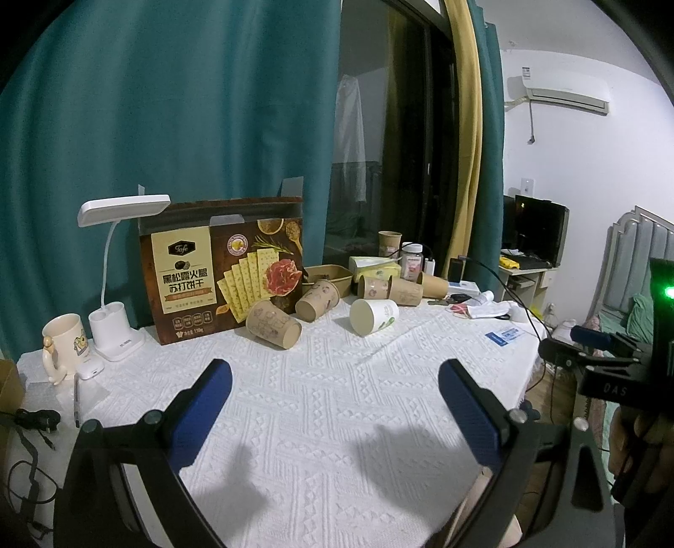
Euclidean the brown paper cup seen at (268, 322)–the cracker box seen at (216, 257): 153 millimeters
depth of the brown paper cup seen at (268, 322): 439 millimeters
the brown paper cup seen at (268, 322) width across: 61 millimeters
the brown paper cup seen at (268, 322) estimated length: 101 millimeters
